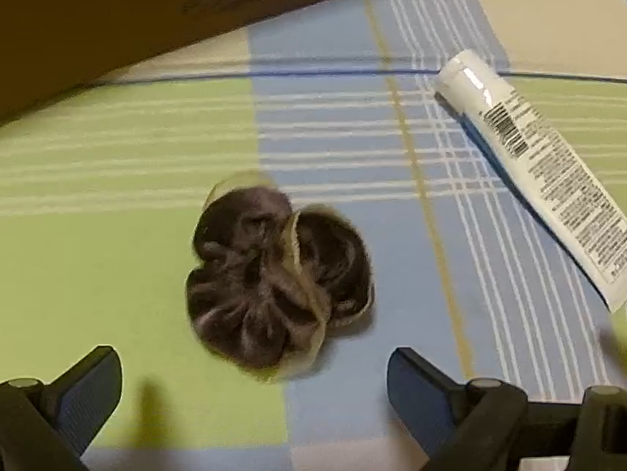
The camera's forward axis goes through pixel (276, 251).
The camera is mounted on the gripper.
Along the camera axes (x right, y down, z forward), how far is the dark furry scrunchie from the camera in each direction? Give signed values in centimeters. (0.7, 1.6, 17.0)
